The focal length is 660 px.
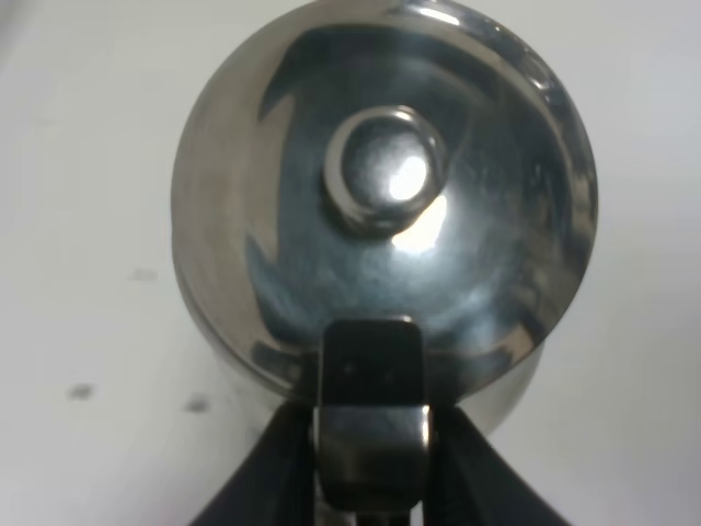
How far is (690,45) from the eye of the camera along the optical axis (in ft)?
1.099

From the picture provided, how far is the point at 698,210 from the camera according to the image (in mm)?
299
